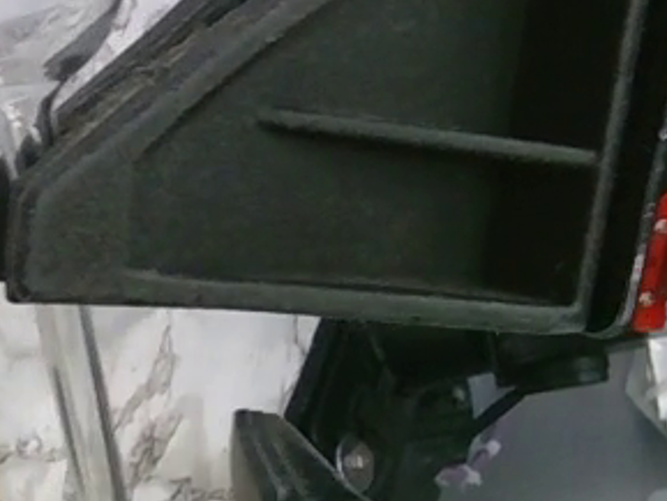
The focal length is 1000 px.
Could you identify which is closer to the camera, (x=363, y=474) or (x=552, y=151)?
(x=552, y=151)

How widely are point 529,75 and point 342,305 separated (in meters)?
0.044

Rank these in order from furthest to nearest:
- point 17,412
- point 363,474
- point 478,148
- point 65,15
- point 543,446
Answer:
point 543,446 > point 363,474 > point 17,412 > point 478,148 > point 65,15

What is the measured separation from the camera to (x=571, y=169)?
14.4 centimetres

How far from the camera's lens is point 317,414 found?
0.501 m

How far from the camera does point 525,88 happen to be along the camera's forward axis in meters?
0.148

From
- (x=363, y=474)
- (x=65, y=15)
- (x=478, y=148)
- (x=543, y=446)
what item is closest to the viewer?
(x=65, y=15)

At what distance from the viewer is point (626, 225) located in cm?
14.4

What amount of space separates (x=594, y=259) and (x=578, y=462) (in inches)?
24.62

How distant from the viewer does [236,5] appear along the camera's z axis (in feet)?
0.435

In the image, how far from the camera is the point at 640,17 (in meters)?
0.142

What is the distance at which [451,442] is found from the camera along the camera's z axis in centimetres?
59.3

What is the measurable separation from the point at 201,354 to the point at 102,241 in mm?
348

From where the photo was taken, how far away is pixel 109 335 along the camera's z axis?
0.412 m

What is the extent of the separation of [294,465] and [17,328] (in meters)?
0.282

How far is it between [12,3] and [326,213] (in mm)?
47

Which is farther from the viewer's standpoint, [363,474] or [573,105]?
[363,474]

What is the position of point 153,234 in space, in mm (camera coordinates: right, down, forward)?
(-21, -2, 117)

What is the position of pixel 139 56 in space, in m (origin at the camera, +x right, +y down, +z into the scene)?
(-0.025, -0.025, 0.127)

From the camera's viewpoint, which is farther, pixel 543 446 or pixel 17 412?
pixel 543 446

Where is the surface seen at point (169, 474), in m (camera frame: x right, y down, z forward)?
(-0.070, 0.096, 0.419)

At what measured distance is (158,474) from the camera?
0.413 m

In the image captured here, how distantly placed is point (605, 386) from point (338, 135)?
0.724 metres
